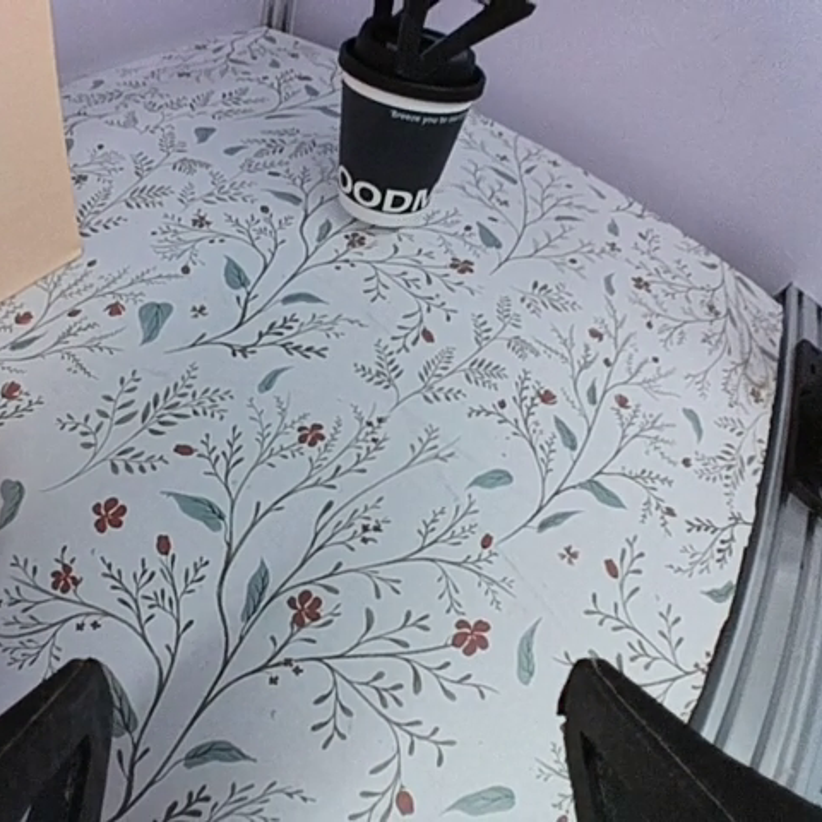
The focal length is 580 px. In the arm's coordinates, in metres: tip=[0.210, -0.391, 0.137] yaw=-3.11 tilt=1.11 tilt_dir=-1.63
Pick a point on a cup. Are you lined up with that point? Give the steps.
Cup: at (399, 124)
Going straight down, the gripper lands at: (279, 747)
Error right in the image ≈ 0.041 m
Error up in the image ≈ 0.292 m
Image right, in the arm's axes = (cos(yaw), sin(yaw)) = (cos(-3.11), sin(-3.11)) = (-1.000, -0.032)
Image up, in the arm's axes = (-sin(yaw), cos(yaw)) = (0.032, -1.000)
Move = error right * image right + error up * image up = 0.041 * (-1.000, -0.032) + 0.292 * (0.032, -1.000) = (-0.032, -0.293) m
Target = tip + move = (0.210, -0.391) + (-0.032, -0.293) = (0.178, -0.684) m
Distance to move = sqrt((-0.032)^2 + (-0.293)^2) = 0.295 m
Lined up (within 0.02 m)? 0.295 >= 0.02, so no
